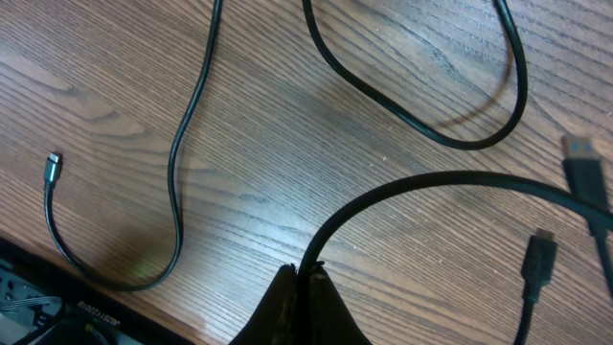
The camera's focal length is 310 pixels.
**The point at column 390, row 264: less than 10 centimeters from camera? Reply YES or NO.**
NO

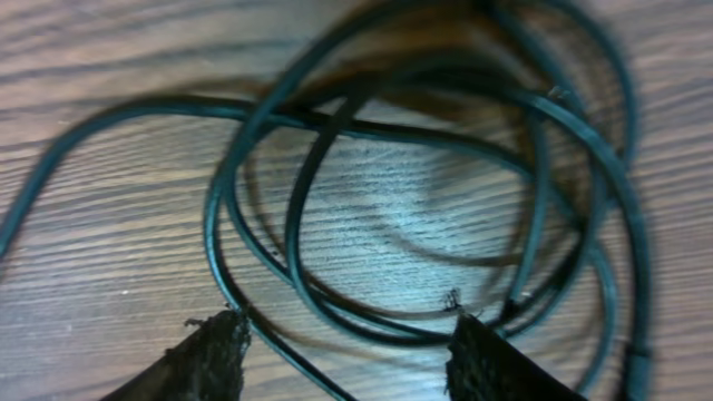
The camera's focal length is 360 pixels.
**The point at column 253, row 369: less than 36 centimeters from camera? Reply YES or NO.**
YES

